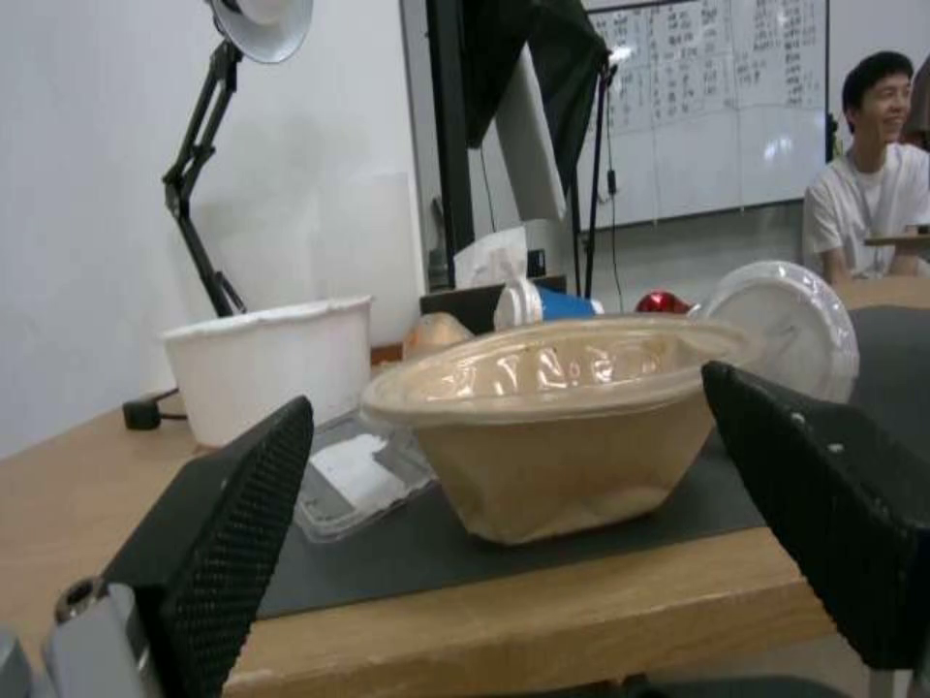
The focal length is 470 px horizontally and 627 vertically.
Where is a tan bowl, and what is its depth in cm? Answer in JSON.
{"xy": [562, 426], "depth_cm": 19.7}
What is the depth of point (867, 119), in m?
1.757
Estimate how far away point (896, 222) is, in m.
1.820
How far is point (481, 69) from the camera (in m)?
1.004
